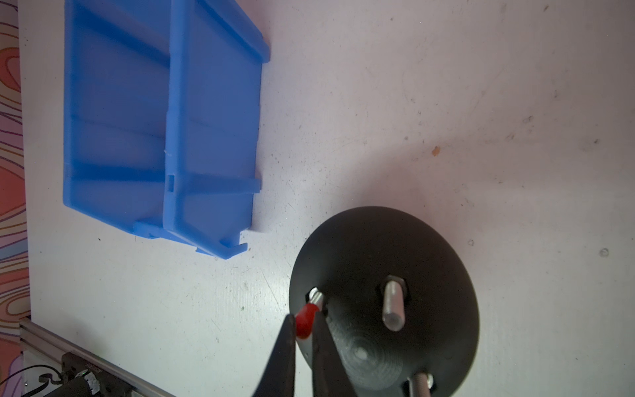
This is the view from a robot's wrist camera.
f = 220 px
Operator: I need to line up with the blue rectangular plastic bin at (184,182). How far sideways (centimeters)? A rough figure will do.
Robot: 9 centimeters left
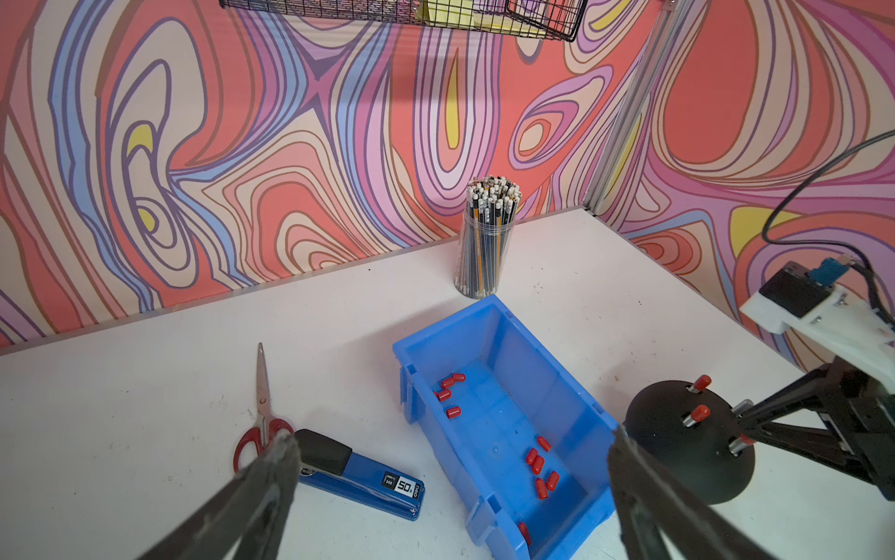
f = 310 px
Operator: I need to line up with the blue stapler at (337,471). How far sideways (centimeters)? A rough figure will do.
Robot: 11 centimeters left
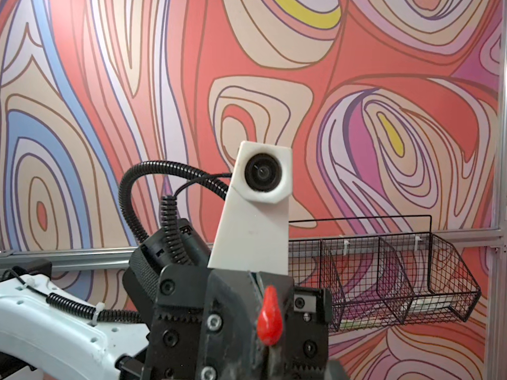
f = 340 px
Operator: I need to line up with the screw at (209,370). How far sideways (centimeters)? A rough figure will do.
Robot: 4 centimeters left
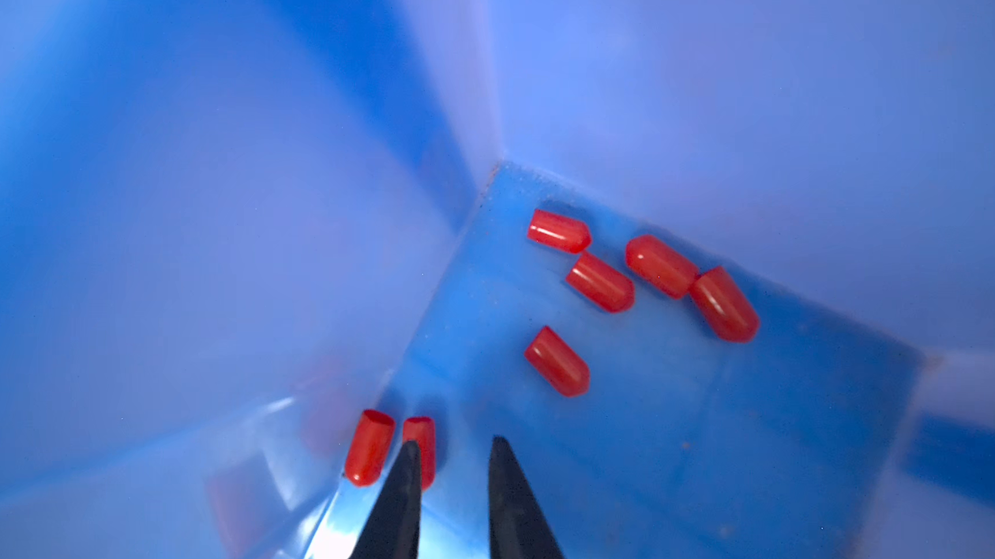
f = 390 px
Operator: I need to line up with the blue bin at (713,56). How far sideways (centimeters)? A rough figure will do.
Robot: 4 centimeters right
